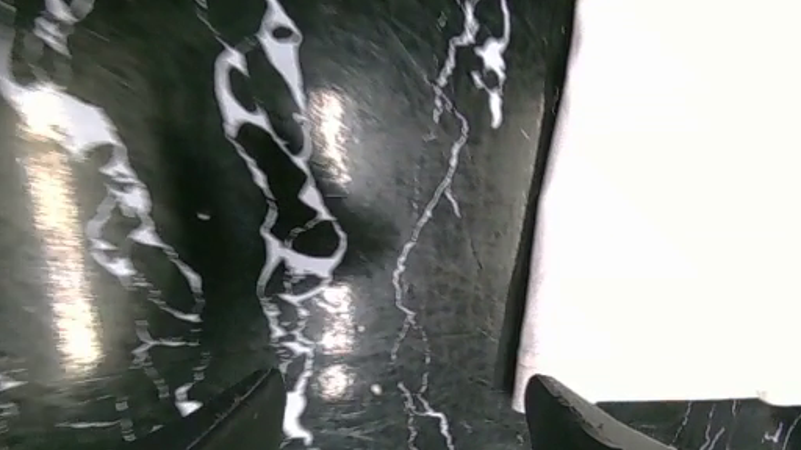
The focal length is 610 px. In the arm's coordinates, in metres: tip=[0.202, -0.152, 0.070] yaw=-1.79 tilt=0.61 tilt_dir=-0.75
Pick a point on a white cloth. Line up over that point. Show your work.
White cloth: at (725, 227)
Where the gripper would land: (341, 305)
Error right in the image ≈ 0.150 m
Error up in the image ≈ 0.022 m
Image right, in the arm's axes = (cos(yaw), sin(yaw)) = (cos(-1.79), sin(-1.79)) = (-0.217, -0.976)
Image up, in the arm's axes = (-sin(yaw), cos(yaw)) = (0.976, -0.217)
Move = error right · image right + error up · image up = 0.150 · (-0.217, -0.976) + 0.022 · (0.976, -0.217) = (-0.011, -0.151) m
New position = tip + move = (0.202, -0.152) + (-0.011, -0.151) = (0.191, -0.303) m
Length of the move = √((-0.011)² + (-0.151)²) = 0.151 m
Lined up already (within 0.02 m)? 0.151 ≥ 0.02, so no
